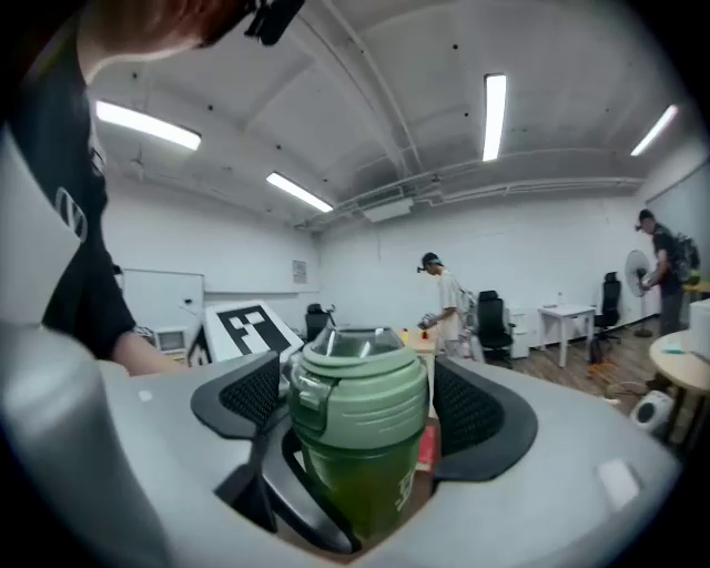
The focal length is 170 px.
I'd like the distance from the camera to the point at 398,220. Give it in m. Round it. 3.54 m
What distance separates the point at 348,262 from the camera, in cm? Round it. 419 cm
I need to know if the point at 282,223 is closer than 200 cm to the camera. No
